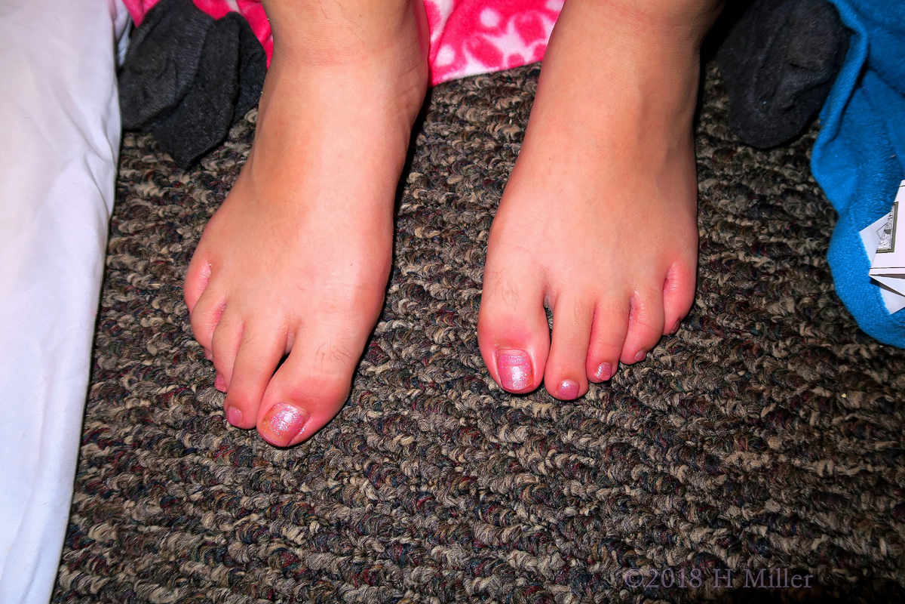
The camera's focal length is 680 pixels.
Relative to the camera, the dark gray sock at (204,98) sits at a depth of 10.8 inches.
